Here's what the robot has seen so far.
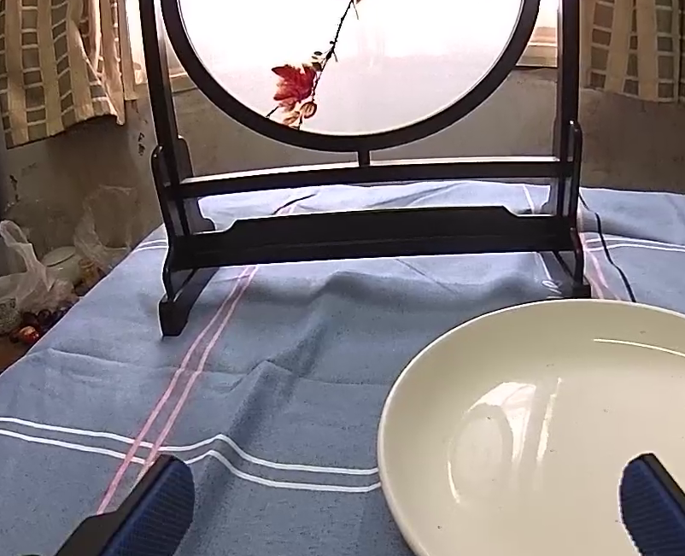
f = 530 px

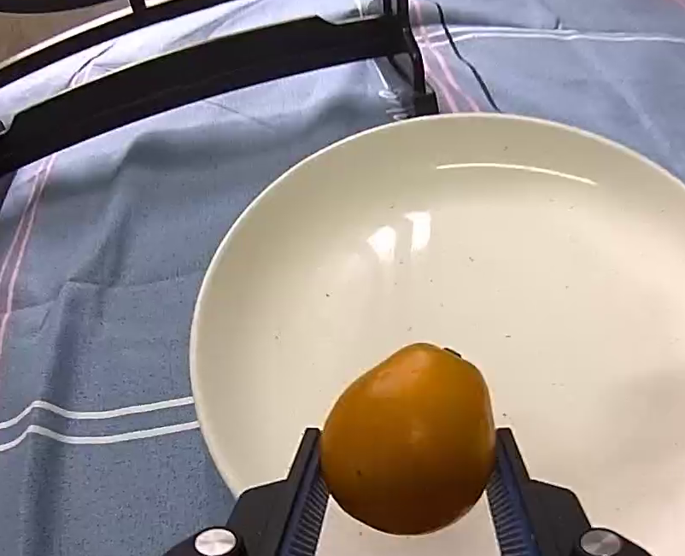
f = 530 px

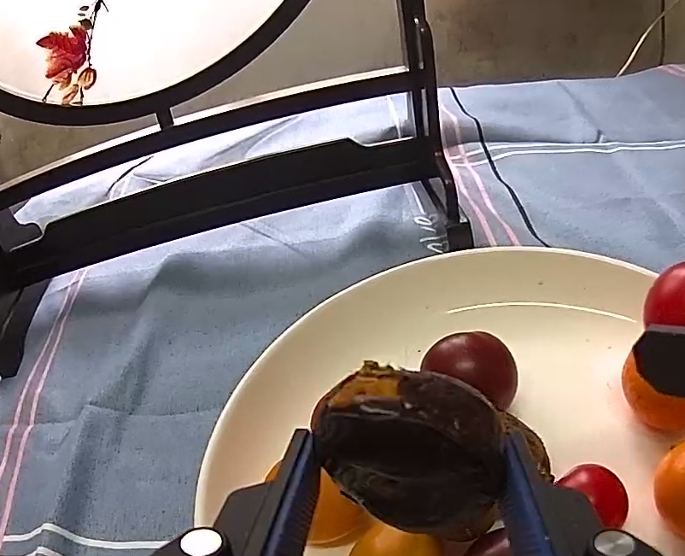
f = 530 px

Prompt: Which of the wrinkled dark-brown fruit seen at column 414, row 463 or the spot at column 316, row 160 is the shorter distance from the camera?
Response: The wrinkled dark-brown fruit seen at column 414, row 463.

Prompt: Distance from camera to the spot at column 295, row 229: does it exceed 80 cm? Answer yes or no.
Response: No.

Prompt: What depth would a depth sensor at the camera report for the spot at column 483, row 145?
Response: ~44.7 cm.

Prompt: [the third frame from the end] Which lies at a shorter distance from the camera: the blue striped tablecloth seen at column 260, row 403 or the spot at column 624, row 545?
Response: The spot at column 624, row 545.

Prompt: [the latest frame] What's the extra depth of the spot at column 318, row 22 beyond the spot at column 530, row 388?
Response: ~70.0 cm.

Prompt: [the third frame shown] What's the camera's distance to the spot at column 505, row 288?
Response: ~26.6 cm.

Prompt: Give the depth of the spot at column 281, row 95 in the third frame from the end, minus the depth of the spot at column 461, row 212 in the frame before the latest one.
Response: 13.4 cm.

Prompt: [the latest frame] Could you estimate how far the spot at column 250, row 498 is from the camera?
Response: ~9.2 cm.

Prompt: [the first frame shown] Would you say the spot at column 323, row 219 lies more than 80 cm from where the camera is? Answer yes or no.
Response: No.

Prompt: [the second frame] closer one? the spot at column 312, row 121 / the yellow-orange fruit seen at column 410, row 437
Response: The yellow-orange fruit seen at column 410, row 437.

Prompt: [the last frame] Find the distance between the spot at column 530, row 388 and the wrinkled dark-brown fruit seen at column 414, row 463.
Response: ~15.7 cm.

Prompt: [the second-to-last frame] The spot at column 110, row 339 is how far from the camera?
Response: ~25.6 cm.

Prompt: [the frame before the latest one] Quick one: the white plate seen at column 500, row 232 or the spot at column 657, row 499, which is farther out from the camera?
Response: The white plate seen at column 500, row 232.

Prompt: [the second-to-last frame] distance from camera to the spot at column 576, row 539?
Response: ~7.1 cm.

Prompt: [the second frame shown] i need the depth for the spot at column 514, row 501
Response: ~8.8 cm.

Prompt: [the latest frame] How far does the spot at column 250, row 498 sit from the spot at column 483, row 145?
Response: ~41.4 cm.

